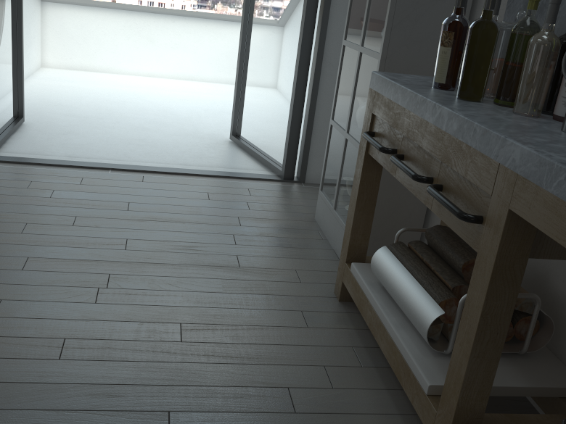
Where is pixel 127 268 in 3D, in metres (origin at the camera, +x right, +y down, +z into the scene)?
(-0.68, 0.25, 2.79)

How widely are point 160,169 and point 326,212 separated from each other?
1278 mm

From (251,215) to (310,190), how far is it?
700 millimetres

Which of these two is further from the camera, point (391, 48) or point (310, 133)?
point (310, 133)

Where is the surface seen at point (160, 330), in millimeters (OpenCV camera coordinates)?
(-450, 435, 2346)

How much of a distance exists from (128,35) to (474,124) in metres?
6.56

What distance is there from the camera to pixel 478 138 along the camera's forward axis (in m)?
1.66

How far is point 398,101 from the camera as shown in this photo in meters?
2.22

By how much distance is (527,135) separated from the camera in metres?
1.59

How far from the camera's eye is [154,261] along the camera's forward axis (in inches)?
114

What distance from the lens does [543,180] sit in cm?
138

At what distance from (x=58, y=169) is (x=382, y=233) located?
2094 millimetres

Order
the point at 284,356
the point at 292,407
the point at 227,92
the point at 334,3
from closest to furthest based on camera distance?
the point at 292,407, the point at 284,356, the point at 334,3, the point at 227,92

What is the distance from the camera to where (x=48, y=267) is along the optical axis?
2.70 metres

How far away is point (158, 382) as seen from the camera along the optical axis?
6.72 feet

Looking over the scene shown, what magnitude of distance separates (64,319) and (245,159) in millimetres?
2588

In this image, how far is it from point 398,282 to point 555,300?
501 mm

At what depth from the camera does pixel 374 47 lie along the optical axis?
1859 centimetres

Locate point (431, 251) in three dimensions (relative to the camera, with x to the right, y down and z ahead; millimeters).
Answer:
(525, 142, 2310)

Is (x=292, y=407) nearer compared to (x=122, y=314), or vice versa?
(x=292, y=407)

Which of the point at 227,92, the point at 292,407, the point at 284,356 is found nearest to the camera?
the point at 292,407

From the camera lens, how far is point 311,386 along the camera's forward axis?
2141 millimetres

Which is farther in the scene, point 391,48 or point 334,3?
point 334,3
